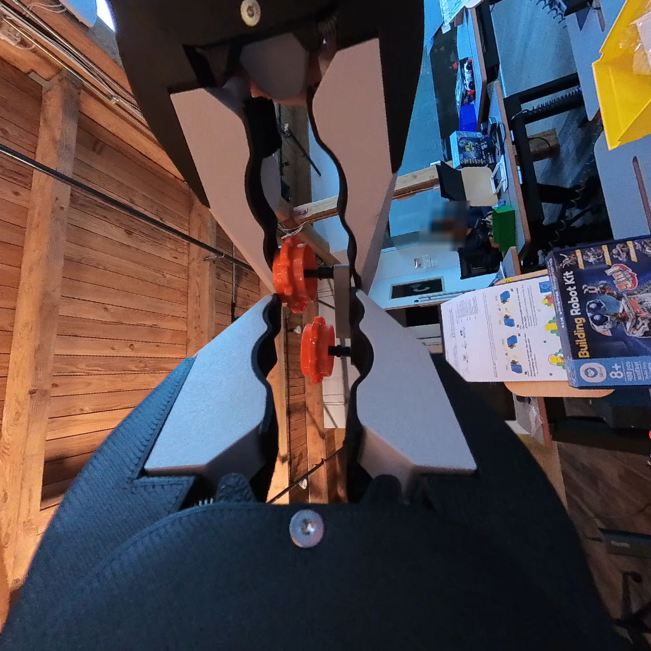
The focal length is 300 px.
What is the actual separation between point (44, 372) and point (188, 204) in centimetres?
207.9

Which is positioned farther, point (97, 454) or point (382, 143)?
point (382, 143)

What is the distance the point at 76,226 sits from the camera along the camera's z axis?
1.998 metres

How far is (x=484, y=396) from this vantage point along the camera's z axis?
1.978 metres

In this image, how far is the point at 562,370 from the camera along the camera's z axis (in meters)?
0.787

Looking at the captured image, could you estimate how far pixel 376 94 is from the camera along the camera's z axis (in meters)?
0.098

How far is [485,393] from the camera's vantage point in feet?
6.491

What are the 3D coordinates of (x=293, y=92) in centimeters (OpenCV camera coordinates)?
(-1.4, -9.8, 12.2)

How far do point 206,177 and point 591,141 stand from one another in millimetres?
3274

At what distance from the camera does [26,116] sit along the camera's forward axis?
1796 millimetres

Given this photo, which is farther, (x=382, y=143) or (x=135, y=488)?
(x=382, y=143)

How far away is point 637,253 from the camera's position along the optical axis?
65.8cm

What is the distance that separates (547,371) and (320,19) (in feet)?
3.116

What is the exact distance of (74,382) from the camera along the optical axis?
1.904m

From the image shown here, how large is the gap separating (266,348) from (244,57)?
107 mm

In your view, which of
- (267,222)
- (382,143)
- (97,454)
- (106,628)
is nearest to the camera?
(106,628)

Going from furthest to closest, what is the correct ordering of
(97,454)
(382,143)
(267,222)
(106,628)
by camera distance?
1. (267,222)
2. (382,143)
3. (97,454)
4. (106,628)

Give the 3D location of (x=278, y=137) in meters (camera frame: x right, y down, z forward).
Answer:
(-0.022, -0.090, 0.138)

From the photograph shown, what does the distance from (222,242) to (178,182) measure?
729mm

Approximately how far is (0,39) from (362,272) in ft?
9.499

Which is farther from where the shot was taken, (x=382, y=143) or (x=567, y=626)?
(x=382, y=143)

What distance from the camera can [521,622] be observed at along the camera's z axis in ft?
0.138

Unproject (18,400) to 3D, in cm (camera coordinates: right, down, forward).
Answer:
(-162.8, 38.9, 152.7)
